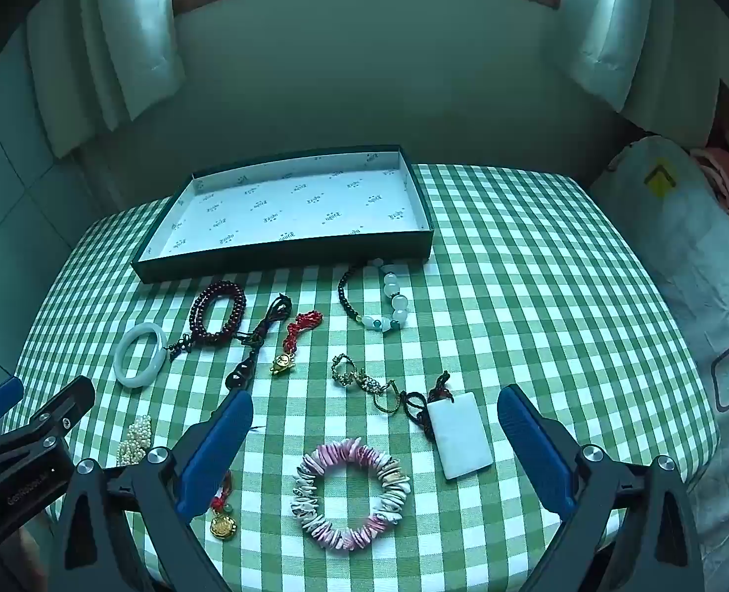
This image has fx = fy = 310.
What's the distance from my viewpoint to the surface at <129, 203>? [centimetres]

66.5 centimetres

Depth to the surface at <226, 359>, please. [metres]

0.231 metres

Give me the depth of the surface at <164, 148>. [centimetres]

56.5 centimetres

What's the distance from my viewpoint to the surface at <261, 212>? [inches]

14.2 inches

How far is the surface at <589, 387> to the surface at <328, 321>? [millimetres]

235 millimetres

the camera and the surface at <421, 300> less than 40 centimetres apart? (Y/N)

Y

